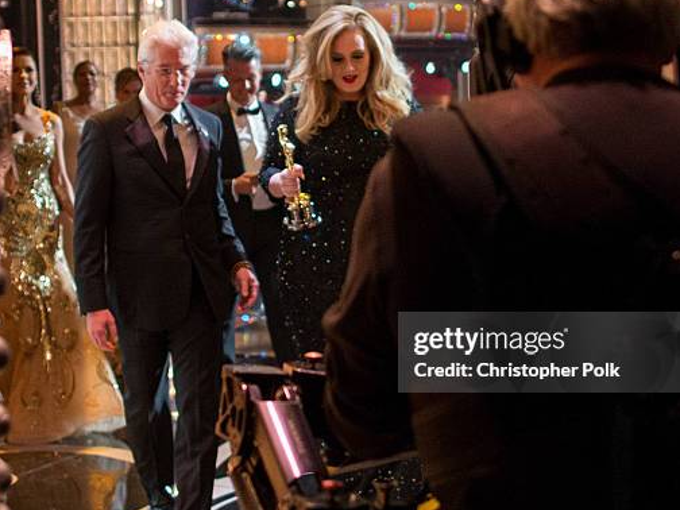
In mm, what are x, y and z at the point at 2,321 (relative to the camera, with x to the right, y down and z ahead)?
(-1446, 286, 6059)

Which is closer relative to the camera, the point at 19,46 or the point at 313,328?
the point at 313,328

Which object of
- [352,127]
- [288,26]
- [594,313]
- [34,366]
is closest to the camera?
[594,313]

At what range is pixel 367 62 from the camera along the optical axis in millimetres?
4311

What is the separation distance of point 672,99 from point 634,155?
4.4 inches

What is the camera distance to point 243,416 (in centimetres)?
181

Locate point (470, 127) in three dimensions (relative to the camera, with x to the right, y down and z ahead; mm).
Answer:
(143, -141, 1566)

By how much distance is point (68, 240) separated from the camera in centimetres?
695

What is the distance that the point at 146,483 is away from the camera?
470 centimetres

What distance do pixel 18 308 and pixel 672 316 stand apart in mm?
4799

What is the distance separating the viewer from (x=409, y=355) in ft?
5.39

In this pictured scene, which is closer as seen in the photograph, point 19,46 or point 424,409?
point 424,409

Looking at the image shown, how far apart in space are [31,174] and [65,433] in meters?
1.11

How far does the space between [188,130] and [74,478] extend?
1.63 meters

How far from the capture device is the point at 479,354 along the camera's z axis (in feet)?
5.34

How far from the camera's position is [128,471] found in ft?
17.9

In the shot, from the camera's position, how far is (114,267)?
433 cm

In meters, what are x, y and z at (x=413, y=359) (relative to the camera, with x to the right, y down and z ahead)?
(0.09, 0.12, 1.65)

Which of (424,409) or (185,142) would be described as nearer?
(424,409)

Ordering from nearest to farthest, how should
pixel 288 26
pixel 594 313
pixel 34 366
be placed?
pixel 594 313 < pixel 34 366 < pixel 288 26

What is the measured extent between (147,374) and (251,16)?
693 centimetres

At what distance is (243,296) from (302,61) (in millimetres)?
770

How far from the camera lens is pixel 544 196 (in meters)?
1.53
